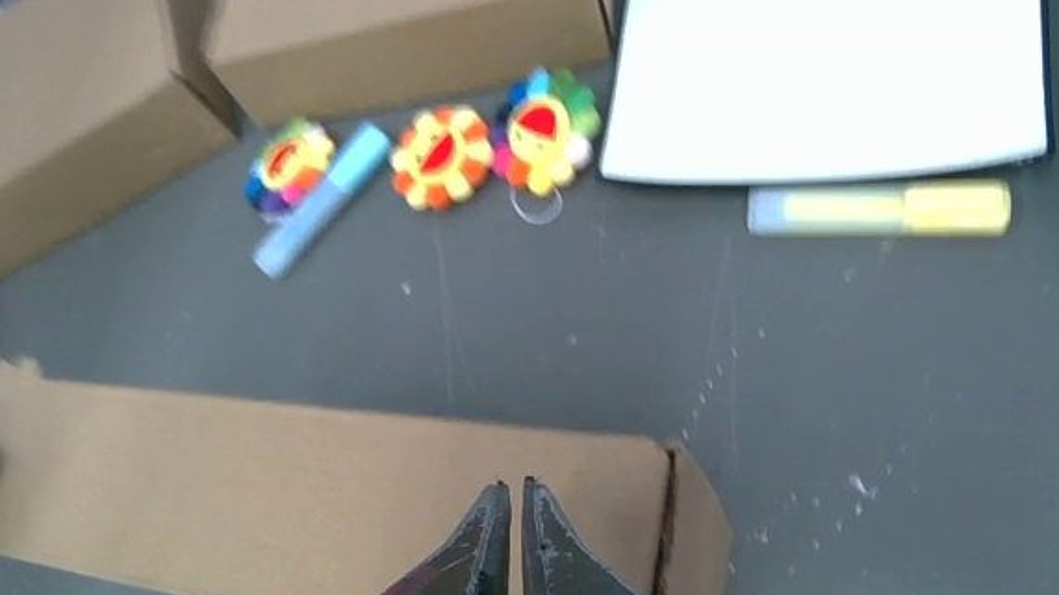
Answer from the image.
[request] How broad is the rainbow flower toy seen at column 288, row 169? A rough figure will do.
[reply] 0.07 m
